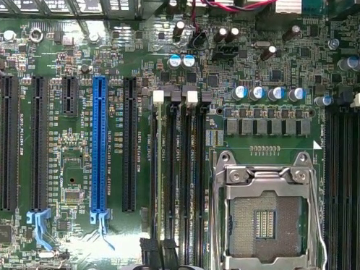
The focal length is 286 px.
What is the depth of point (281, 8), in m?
0.17
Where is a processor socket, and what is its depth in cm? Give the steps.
Location: (265, 218)
Edge pixels: (210, 222), (320, 224)
Size in the image = √((320 - 210)² + (224 - 222)²) = 110 px
Physical size ≈ 7.9 cm
Distance = focal length · physical size / size in the image = 286 · 7.9 / 110 = 20.5 cm
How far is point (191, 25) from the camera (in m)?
0.20
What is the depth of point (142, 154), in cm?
20.0
